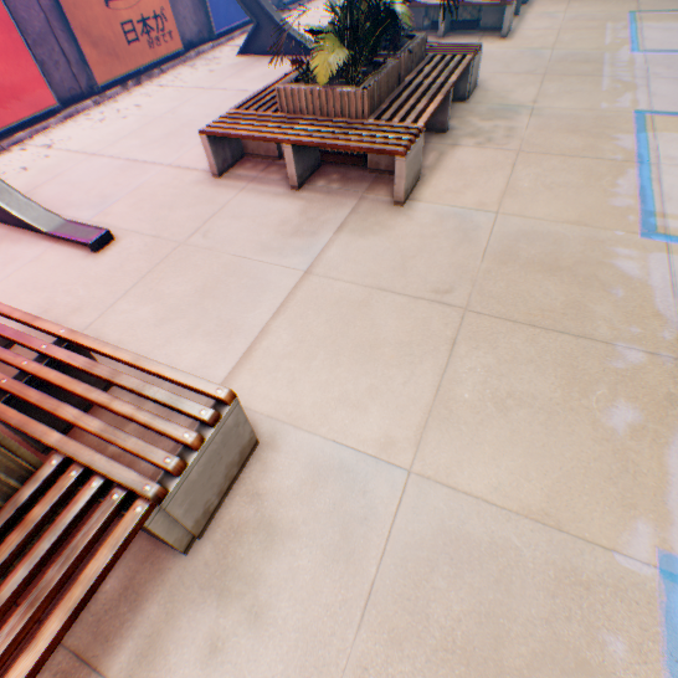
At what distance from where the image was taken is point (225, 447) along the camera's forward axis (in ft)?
7.43

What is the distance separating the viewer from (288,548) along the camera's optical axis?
87.6 inches

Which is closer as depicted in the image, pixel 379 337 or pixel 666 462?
pixel 666 462

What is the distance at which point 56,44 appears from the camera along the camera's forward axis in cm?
689

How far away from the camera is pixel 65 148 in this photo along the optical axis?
639 cm

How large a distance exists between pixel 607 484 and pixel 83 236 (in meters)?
5.15

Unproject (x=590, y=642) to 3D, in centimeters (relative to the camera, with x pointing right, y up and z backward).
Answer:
(115, -139, -188)

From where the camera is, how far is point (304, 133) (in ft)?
14.6

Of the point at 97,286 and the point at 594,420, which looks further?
the point at 97,286

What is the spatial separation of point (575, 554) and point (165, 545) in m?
2.22

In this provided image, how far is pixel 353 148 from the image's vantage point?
414 centimetres

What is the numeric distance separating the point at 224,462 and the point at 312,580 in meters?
0.78

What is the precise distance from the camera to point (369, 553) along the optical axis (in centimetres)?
218

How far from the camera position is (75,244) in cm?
445

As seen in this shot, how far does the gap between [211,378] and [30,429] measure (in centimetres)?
116

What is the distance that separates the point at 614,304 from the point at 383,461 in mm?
2300

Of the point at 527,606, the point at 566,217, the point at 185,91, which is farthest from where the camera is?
the point at 185,91

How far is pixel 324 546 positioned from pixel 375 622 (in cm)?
43

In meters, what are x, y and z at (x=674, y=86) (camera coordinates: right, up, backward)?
(5.04, 3.80, -6.00)

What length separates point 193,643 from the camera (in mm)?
1976

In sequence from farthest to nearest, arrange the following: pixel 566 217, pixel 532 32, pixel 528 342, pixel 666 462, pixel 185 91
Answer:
pixel 532 32 > pixel 185 91 > pixel 566 217 > pixel 528 342 > pixel 666 462

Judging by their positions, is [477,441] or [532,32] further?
[532,32]

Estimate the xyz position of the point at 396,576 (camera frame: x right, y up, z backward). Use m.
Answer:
(0.30, -1.23, -2.10)
